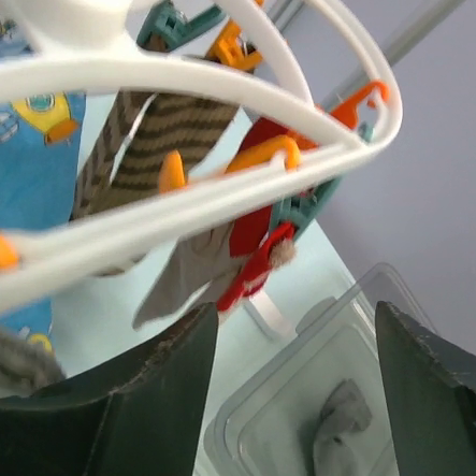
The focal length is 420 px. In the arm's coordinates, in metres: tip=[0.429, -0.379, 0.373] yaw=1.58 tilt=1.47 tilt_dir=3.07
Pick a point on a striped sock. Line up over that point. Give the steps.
Striped sock: at (157, 150)
Going straight down, the gripper lands at: (66, 442)
Gap right in the image ≈ -0.034 m (measured parallel to the ground, though from here the point appears right of the landing spot)
Gap up in the image ≈ 0.156 m
Image right, in the arm's axes = (cos(yaw), sin(yaw)) = (cos(1.58), sin(1.58)) = (-0.009, 1.000)
Image up, in the arm's axes = (-sin(yaw), cos(yaw)) = (-1.000, -0.009)
Move = gap right × image right + gap up × image up = -0.034 × (-0.009, 1.000) + 0.156 × (-1.000, -0.009) = (-0.156, -0.035) m
Goal = tip + move = (0.429, -0.379) + (-0.156, -0.035) = (0.273, -0.414) m
Length of the move = √((-0.156)² + (-0.035)²) = 0.160 m
Lined up before the move (within 0.02 m)? 0.160 ≥ 0.02, so no
